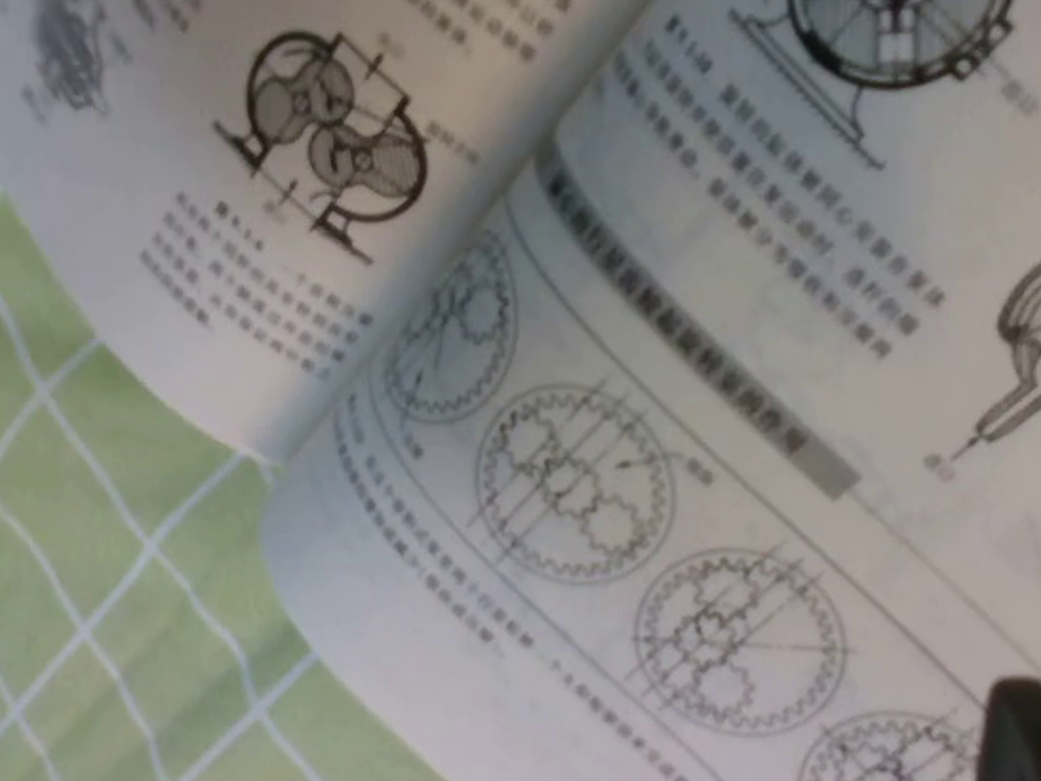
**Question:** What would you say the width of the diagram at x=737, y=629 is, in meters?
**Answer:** 0.036m

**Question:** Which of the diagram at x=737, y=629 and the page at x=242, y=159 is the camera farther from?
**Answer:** the page

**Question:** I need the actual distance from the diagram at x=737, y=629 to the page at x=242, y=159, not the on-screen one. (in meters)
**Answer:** 0.132m

